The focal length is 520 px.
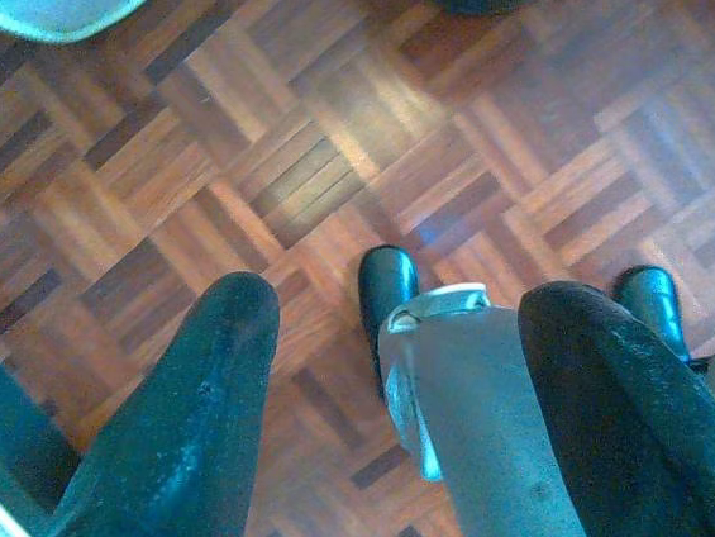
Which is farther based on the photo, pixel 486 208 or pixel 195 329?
pixel 486 208

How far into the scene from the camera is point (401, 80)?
595mm

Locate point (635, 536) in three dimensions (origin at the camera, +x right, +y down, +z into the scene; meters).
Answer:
(0.036, 0.035, 0.065)

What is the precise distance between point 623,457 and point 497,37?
1.989 feet

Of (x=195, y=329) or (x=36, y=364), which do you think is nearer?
(x=195, y=329)

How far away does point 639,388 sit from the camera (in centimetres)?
6.6

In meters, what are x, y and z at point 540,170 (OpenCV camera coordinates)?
(0.218, -0.117, 0.601)

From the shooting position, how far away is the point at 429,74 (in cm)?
59.3

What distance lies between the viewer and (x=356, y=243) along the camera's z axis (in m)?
0.622

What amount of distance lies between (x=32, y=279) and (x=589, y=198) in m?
0.700

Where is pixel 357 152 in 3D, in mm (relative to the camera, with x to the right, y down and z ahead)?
(0, -138, 608)

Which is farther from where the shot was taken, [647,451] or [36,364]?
[36,364]

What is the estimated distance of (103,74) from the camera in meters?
0.606

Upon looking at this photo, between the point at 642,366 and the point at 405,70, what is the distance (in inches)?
22.82

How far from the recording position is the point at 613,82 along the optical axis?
1.916 ft

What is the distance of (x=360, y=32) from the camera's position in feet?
1.933

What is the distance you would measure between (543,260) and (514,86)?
0.683 feet

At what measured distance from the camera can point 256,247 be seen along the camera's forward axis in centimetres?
63.0

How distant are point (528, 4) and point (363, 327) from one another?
42.3cm

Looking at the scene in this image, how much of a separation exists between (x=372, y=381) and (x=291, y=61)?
399 mm

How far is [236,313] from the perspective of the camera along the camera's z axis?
8.1 cm
